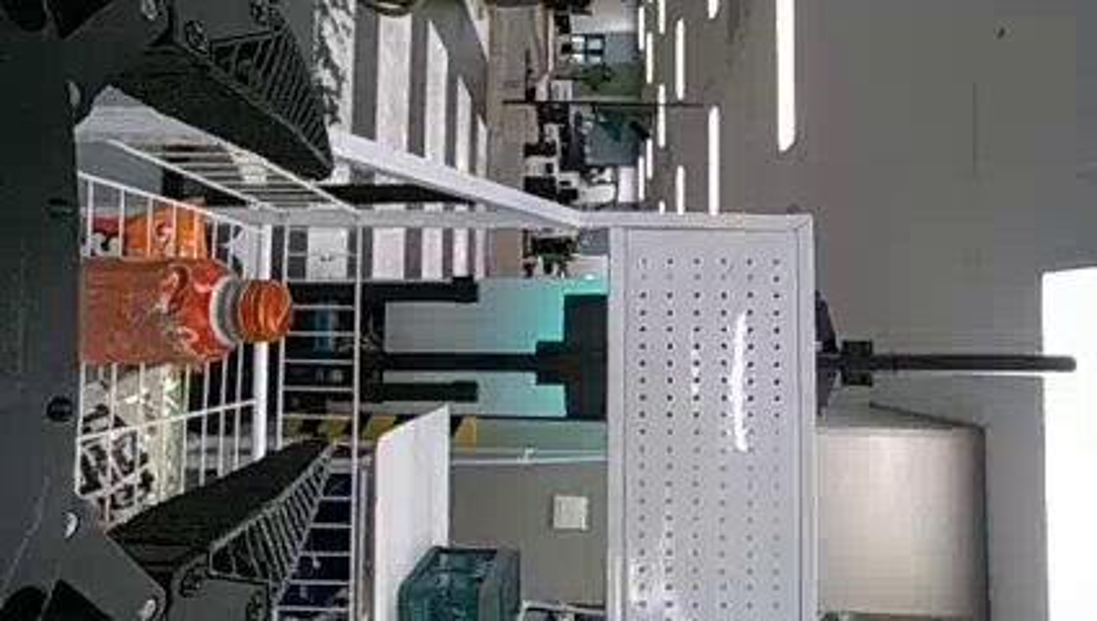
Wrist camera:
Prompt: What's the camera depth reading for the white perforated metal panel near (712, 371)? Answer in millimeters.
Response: Approx. 522 mm

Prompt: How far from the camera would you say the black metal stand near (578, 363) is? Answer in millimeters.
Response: Approx. 1417 mm

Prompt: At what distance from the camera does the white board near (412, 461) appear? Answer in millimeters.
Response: Approx. 1371 mm

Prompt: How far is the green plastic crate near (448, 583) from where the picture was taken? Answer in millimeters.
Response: Approx. 1332 mm

